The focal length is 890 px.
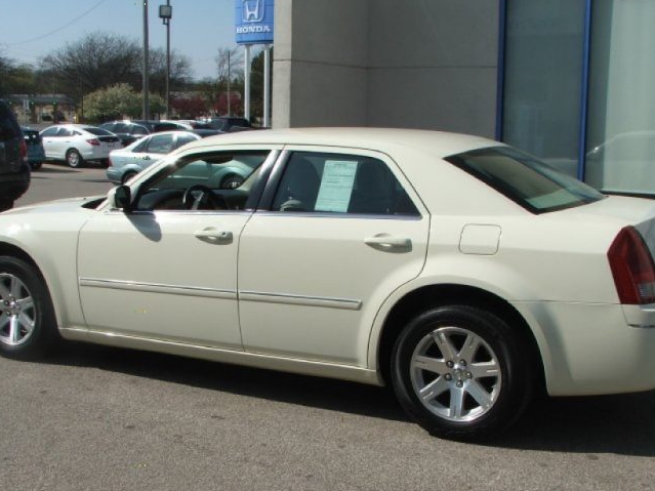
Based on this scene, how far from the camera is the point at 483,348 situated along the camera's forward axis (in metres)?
4.57

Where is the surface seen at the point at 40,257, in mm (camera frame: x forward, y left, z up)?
(5904, 1897, -82)

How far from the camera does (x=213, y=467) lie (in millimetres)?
4355

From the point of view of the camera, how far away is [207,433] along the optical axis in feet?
15.9

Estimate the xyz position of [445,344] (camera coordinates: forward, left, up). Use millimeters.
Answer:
(4618, -614, -518)

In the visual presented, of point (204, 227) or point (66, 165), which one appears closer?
point (204, 227)

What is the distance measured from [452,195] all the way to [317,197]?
0.82 metres

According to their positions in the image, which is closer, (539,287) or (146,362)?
(539,287)

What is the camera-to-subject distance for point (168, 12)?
44.6m

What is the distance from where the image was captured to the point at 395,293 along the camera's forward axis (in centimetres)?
469

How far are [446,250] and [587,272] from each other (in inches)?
28.4

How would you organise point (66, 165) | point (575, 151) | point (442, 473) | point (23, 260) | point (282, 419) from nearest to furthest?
point (442, 473) < point (282, 419) < point (23, 260) < point (575, 151) < point (66, 165)

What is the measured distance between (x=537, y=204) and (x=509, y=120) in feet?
19.5

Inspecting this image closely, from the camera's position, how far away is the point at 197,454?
14.9 feet

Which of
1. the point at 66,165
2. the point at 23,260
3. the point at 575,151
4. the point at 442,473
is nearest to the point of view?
the point at 442,473

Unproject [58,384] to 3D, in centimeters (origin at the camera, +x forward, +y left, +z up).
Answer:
(572, 172, -90)

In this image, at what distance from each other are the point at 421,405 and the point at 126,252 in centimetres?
211

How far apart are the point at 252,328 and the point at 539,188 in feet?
5.99

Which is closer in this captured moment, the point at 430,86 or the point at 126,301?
the point at 126,301

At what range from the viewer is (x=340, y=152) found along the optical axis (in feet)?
16.8

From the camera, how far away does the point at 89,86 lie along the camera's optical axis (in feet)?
228

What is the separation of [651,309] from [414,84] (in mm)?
7264

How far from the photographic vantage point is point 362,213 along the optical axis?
4931 millimetres
